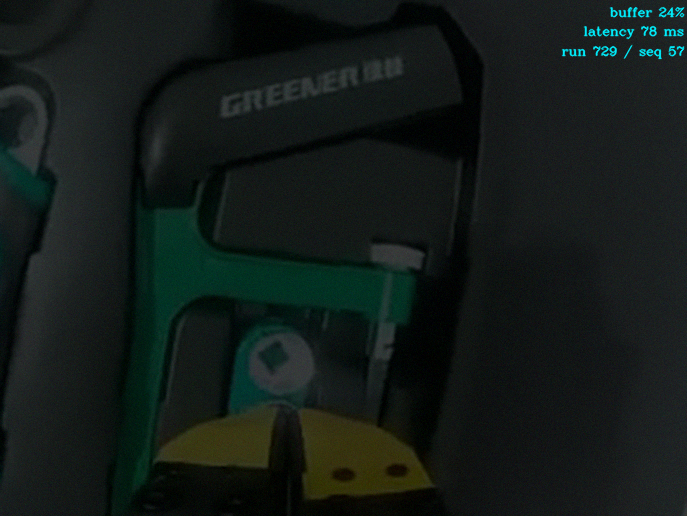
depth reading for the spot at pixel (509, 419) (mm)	166
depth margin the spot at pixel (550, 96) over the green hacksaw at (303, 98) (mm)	48
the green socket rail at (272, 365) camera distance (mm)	127
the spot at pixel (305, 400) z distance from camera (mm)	130
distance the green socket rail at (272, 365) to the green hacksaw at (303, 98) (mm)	70
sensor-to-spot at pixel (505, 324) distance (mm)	163
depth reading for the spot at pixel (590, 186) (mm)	179
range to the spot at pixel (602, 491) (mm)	191
